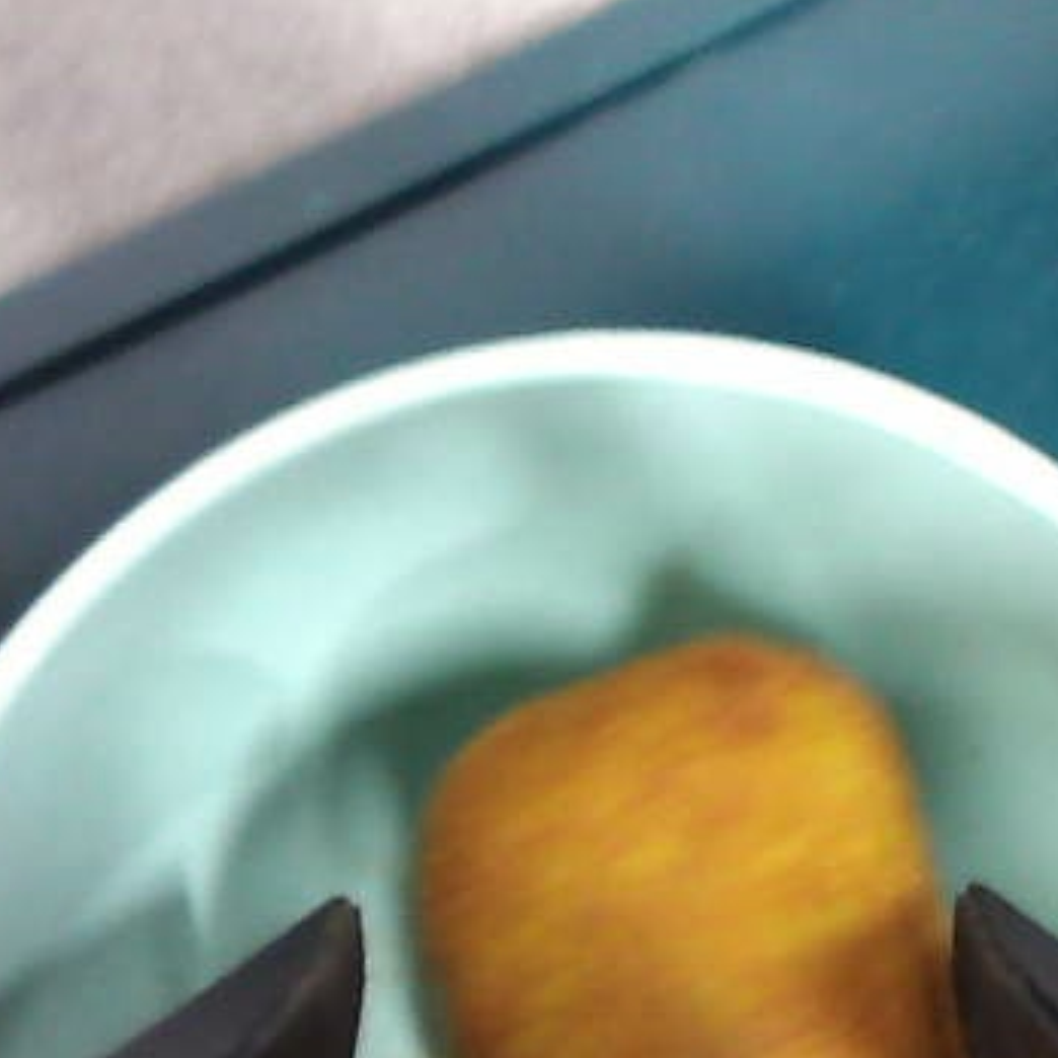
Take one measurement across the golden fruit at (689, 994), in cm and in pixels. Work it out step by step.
Physical span ≈ 4.6 cm
Edges: (437, 1019), (945, 970)
Span in the image = √((945 - 437)² + (1019 - 970)²) = 510 px
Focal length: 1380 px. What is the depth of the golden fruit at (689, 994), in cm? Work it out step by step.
Depth = focal length × physical span / span in the image = 1380 × 4.6 / 510 = 12.4 cm
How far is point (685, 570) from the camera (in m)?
0.15
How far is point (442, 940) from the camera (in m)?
0.12
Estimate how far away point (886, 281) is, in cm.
18.0
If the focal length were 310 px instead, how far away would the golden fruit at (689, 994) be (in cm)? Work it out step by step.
Depth = focal length × physical span / span in the image = 310 × 4.6 / 510 = 2.8 cm
